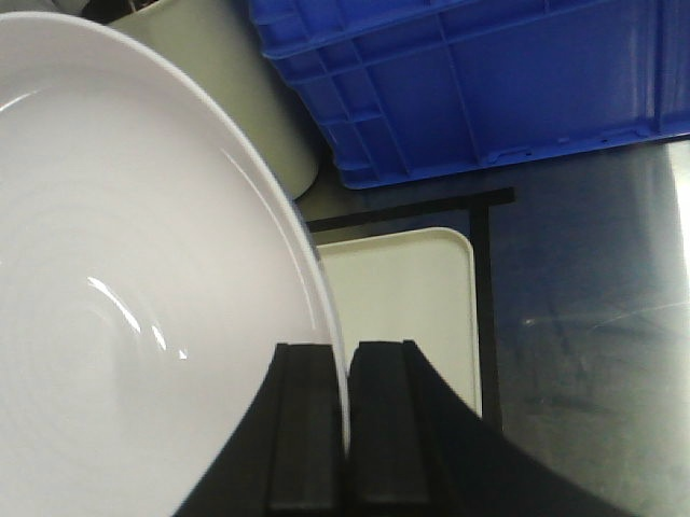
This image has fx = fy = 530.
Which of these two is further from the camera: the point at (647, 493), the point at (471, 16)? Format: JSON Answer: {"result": "point at (471, 16)"}
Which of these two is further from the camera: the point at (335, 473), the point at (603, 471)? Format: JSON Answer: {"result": "point at (603, 471)"}
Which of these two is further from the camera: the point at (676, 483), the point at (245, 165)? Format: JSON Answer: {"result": "point at (676, 483)"}
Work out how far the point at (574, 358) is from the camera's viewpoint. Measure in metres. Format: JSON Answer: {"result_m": 0.344}
